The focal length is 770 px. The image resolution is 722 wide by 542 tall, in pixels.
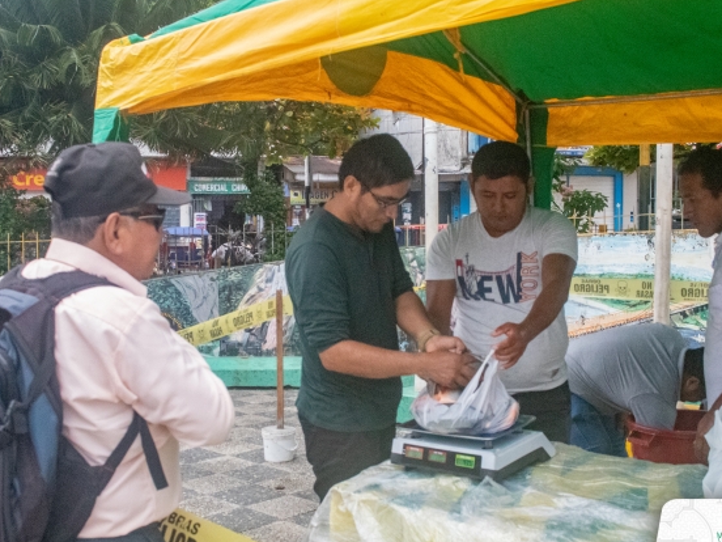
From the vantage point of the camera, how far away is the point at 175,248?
18.0m

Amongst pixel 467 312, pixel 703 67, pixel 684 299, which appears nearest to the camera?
pixel 467 312

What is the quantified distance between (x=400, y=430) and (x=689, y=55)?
233 cm

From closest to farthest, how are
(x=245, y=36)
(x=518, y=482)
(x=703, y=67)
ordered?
(x=518, y=482)
(x=245, y=36)
(x=703, y=67)

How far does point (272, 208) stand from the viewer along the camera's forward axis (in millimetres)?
17597

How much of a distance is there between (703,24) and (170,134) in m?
12.9

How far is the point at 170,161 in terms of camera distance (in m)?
16.0

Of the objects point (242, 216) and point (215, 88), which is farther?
point (242, 216)

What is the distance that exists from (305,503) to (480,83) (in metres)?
2.66

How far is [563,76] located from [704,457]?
7.14 feet

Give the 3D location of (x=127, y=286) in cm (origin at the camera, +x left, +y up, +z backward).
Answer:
(49, -3, -161)

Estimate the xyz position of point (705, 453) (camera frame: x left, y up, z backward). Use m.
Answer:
(-1.06, -0.56, -2.38)

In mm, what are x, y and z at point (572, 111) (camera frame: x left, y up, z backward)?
(-1196, 900, -4362)

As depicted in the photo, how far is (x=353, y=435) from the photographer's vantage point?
240cm

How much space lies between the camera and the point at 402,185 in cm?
240

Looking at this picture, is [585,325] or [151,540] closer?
[151,540]

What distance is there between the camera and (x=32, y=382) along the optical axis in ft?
4.78

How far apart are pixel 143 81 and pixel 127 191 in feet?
4.35

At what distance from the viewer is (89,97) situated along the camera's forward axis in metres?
15.1

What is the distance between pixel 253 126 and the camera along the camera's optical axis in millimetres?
11201

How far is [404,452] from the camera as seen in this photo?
2.11 metres

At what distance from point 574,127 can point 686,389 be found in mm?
1679
